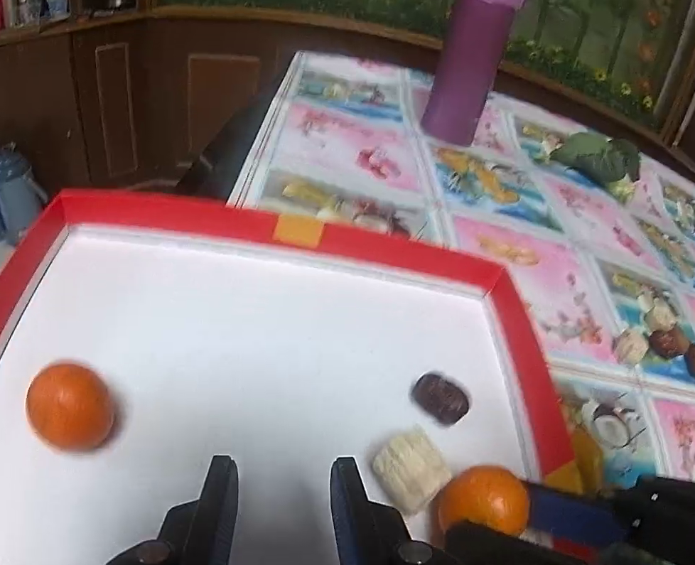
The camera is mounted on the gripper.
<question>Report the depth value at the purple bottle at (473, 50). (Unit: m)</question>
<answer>0.390 m, roughly.</answer>
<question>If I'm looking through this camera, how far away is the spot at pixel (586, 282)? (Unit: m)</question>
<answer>Maybe 0.324 m.</answer>
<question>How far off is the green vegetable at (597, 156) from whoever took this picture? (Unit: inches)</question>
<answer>The depth is 19.6 in.</answer>
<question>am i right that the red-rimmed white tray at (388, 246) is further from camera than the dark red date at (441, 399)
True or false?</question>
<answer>True</answer>
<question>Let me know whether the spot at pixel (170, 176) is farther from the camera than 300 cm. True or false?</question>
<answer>False</answer>
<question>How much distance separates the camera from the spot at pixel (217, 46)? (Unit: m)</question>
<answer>Its depth is about 1.153 m.</answer>
